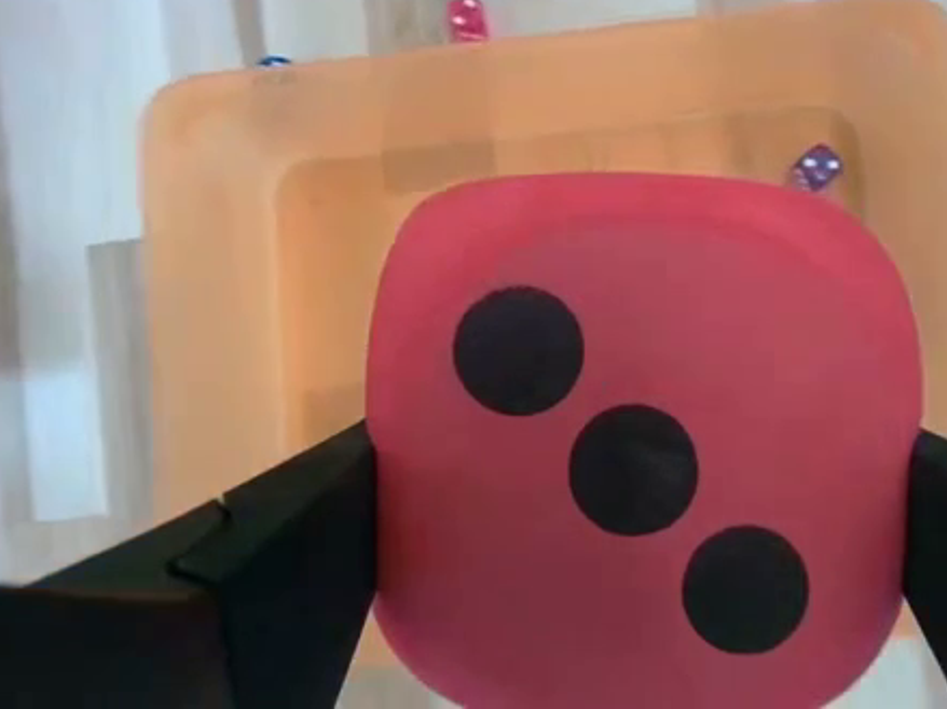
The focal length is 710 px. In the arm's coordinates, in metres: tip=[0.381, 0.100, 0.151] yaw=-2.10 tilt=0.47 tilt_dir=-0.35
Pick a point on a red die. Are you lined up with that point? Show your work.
Red die: at (643, 440)
Going straight down, the gripper lands at: (636, 444)
Gap right in the picture ≈ 0.001 m
Gap up in the picture ≈ 0.002 m
Picture right, in the arm's axes = (cos(yaw), sin(yaw)) = (cos(-2.10), sin(-2.10)) = (-0.505, -0.863)
Picture up, in the arm's axes = (-sin(yaw), cos(yaw)) = (0.863, -0.505)
Move = gap right · picture right + gap up · picture up = 0.001 · (-0.505, -0.863) + 0.002 · (0.863, -0.505) = (0.001, -0.002) m
New position = tip + move = (0.381, 0.100) + (0.001, -0.002) = (0.382, 0.098) m
Length of the move = √(0.001² + (-0.002)²) = 0.002 m
Lined up (within 0.02 m)? 0.002 < 0.02, so yes
